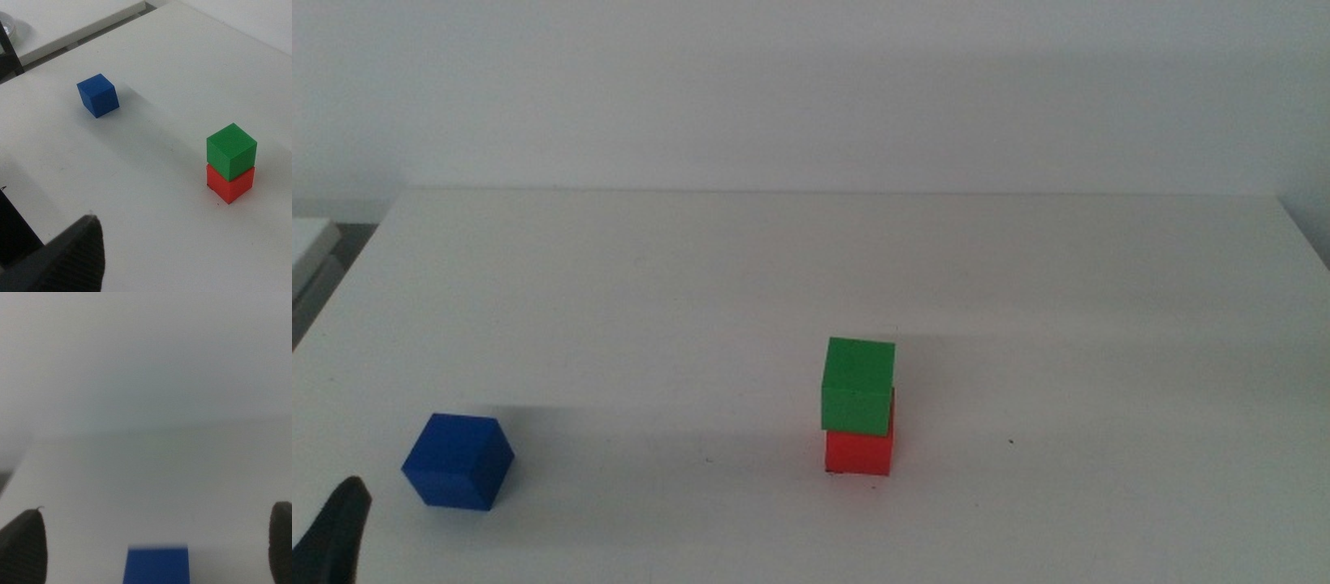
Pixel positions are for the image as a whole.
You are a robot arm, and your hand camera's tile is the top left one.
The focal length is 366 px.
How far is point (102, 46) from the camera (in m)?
0.82
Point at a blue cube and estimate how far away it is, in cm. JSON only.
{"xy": [98, 95], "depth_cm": 65.0}
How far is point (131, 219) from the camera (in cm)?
53.9
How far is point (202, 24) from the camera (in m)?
0.87
